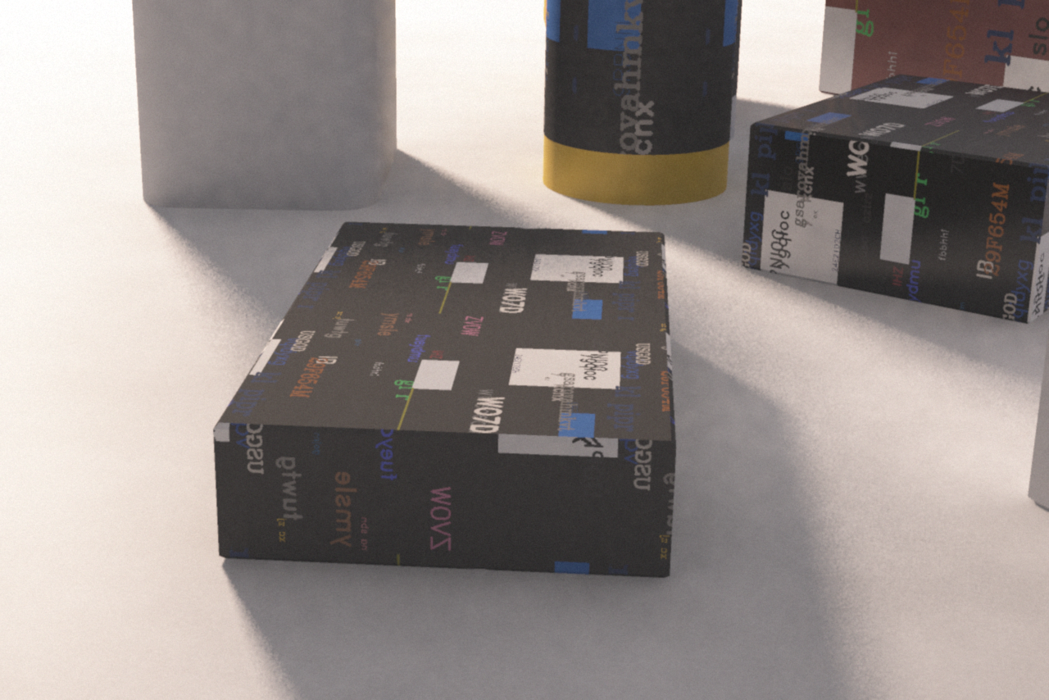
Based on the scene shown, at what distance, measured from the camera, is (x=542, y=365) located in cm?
29.4

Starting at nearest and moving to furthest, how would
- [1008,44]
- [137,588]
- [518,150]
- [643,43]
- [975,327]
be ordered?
[137,588] → [975,327] → [643,43] → [518,150] → [1008,44]

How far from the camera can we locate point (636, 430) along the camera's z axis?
0.267 m

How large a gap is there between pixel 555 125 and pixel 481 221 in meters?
0.046

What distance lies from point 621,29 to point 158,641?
0.914 feet

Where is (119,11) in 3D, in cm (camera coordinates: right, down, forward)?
(-20.1, -16.8, 84.4)

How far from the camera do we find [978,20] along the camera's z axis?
615 millimetres

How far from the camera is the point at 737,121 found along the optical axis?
61.3 cm

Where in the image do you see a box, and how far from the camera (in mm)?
(461,406), 275 mm

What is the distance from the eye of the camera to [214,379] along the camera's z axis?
0.352m

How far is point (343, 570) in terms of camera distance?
10.68 inches

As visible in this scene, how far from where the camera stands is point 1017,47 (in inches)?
23.88

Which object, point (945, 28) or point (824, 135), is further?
point (945, 28)

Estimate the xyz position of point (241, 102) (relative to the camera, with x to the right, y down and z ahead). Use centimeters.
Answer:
(-7.9, -6.9, 47.4)

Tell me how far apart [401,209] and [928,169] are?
156mm

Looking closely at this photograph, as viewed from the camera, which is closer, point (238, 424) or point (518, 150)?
point (238, 424)

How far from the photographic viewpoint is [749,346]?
37.9 cm

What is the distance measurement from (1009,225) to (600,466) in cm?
16.9
